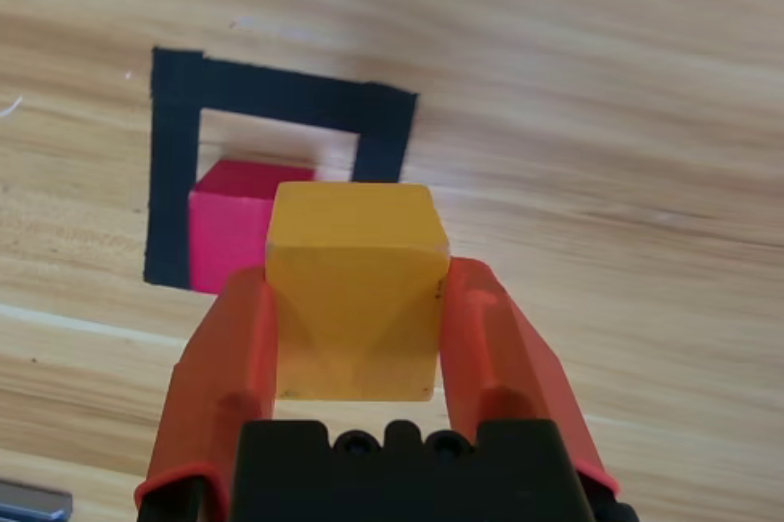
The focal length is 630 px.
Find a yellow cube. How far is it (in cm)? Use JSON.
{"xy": [357, 251], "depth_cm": 13.3}
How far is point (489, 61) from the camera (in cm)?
22.9
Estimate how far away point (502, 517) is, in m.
0.070
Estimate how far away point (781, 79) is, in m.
0.222
